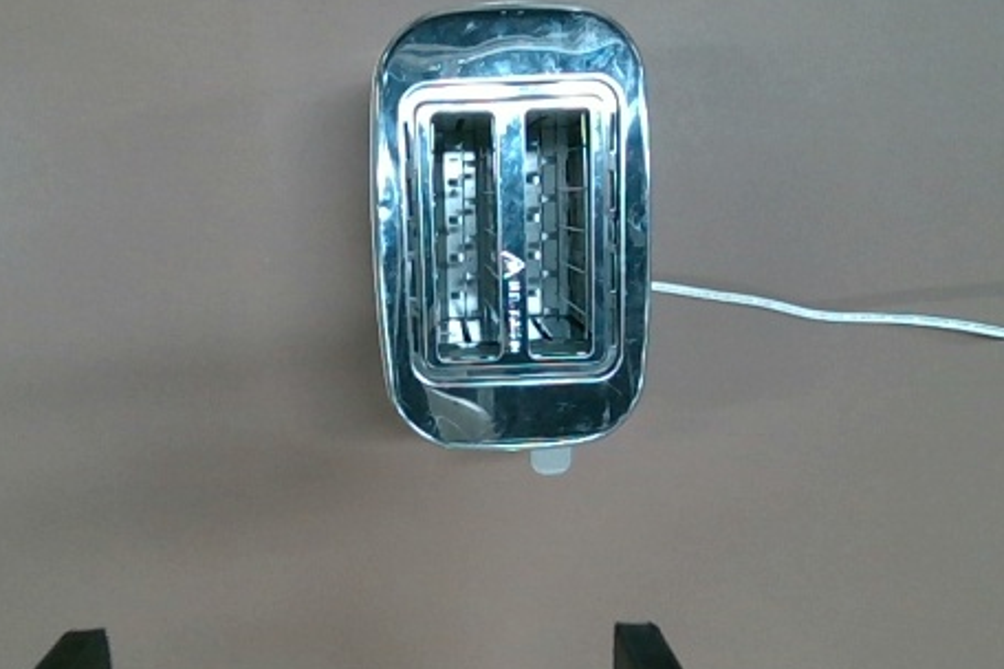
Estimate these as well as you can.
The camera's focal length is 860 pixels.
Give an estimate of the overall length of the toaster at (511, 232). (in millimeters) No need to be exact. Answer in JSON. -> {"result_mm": 247}
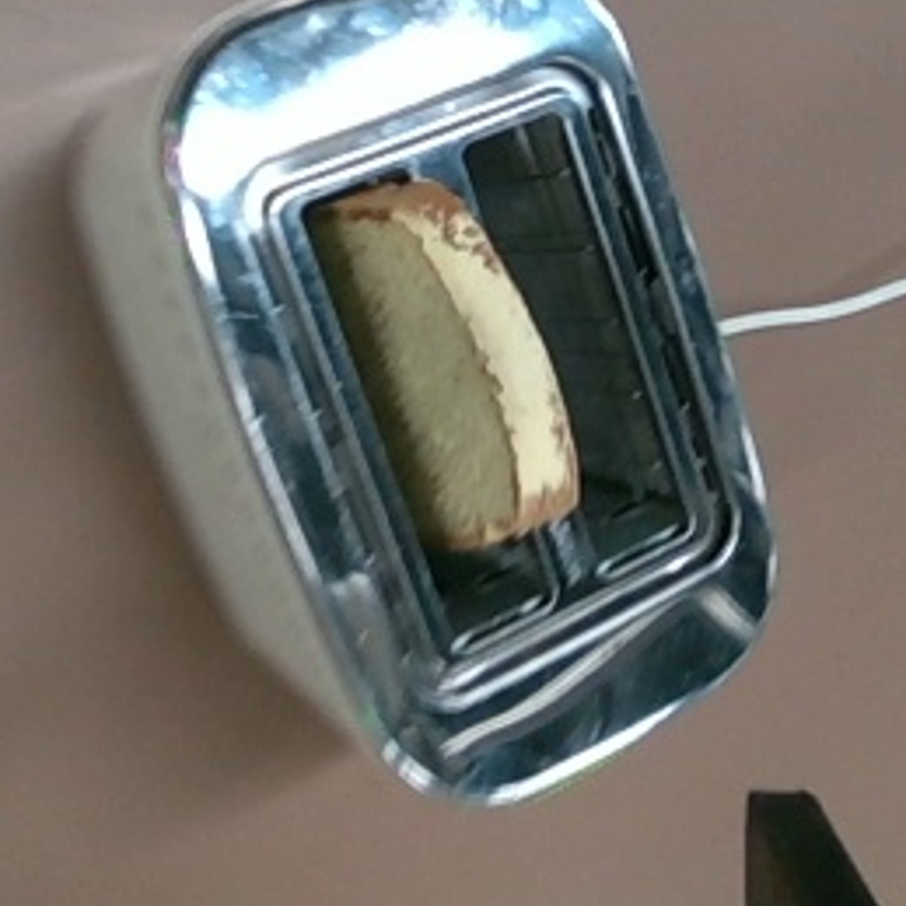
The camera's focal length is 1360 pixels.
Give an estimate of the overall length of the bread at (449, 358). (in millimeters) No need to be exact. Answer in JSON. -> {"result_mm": 103}
